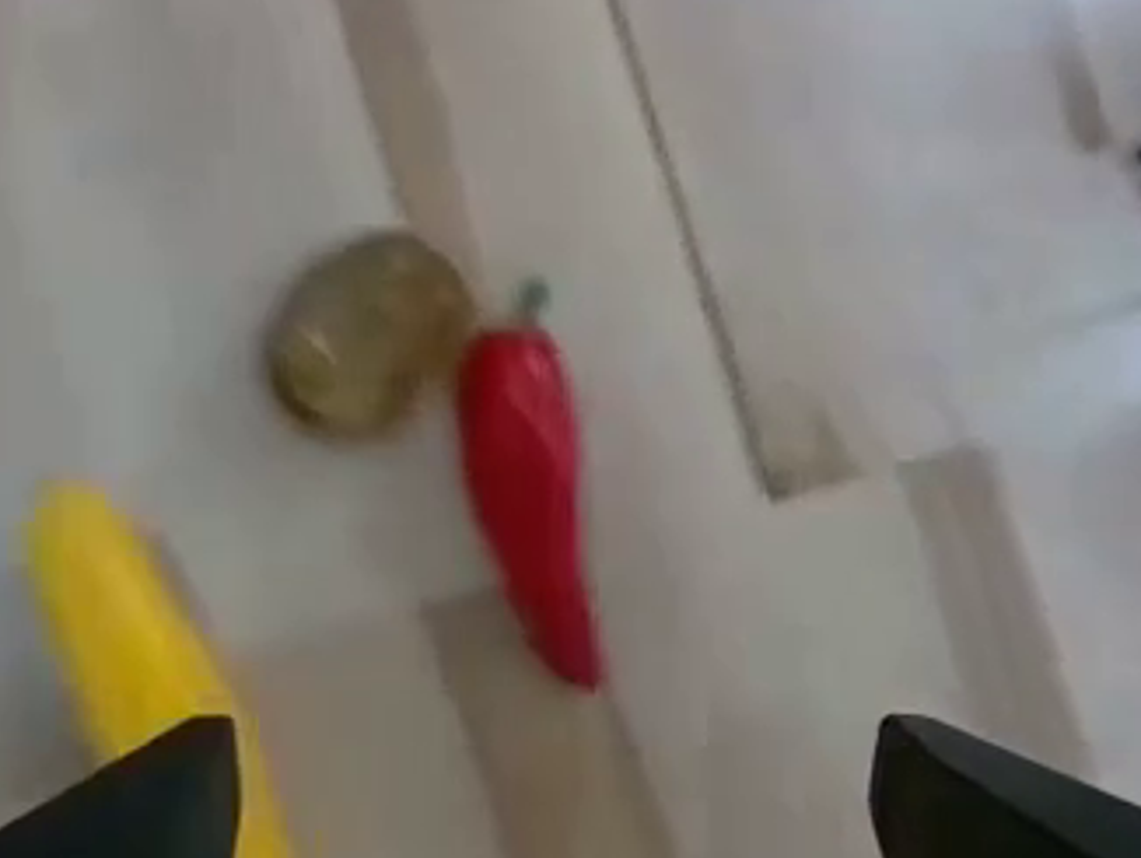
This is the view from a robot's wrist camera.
Could you tell me how long the red chili is in the real world? Measure in cm. Tell me briefly.
5.0 cm end to end.
Straight-line distance, the red chili near (530, 488) to the yellow pepper near (152, 695)? Measure in cm. Tell me briefly.
Looks like 5.8 cm.
What is the distance between the camera and the red chili? Measure in cm. Answer in a sentence.
I'd estimate 16.0 cm.
Exceeds 4 cm in width: the red chili?
no
